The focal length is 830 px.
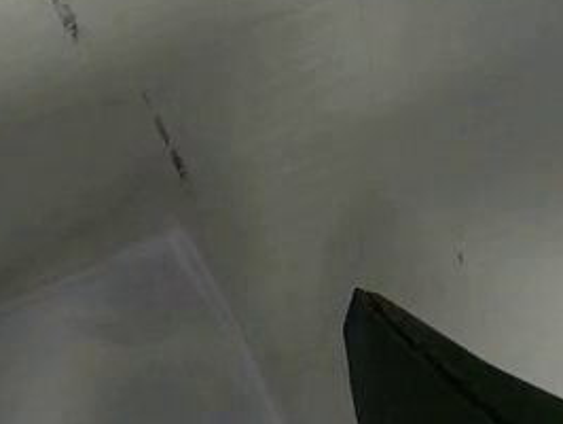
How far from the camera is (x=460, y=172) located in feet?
0.543

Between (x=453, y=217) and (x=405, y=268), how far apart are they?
0.045ft

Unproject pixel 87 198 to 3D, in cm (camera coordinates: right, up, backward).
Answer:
(-3.6, 0.3, -15.1)

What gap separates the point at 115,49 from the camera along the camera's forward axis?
5.60 inches

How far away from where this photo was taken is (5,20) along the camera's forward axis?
0.136 meters

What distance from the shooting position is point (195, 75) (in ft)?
0.483

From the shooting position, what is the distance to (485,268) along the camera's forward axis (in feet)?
0.574

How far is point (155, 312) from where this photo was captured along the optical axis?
16.3 centimetres

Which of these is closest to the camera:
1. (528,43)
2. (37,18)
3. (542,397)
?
(542,397)

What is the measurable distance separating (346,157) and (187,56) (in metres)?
0.036

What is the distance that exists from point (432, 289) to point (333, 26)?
59mm

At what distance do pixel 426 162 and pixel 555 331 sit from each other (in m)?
0.051

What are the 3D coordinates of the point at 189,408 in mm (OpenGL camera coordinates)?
(-19, -41, -173)

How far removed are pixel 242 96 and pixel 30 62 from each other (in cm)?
3.8

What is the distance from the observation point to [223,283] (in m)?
0.164

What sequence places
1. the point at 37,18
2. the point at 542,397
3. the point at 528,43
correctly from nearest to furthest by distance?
1. the point at 542,397
2. the point at 37,18
3. the point at 528,43

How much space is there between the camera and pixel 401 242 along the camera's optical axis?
0.169m

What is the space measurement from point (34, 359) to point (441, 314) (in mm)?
84

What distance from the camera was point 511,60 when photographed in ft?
0.521

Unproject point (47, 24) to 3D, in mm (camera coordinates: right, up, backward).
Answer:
(-40, 32, -138)

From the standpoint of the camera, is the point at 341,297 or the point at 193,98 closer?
the point at 193,98

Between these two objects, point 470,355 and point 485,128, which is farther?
point 485,128

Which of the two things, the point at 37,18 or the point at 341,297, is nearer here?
the point at 37,18
